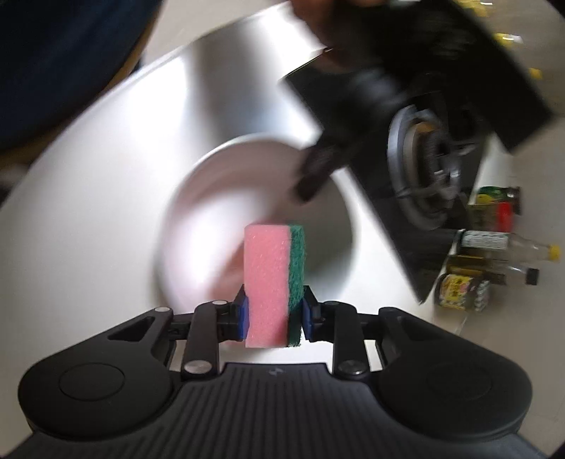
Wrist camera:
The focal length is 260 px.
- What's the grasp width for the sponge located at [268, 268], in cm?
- 2.8 centimeters
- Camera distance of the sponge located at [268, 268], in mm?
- 119 millimeters
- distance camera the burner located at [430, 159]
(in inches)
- 12.5 inches
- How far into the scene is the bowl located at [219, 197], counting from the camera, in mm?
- 222 millimeters
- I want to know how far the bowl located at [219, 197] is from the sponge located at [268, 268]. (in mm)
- 121 millimeters
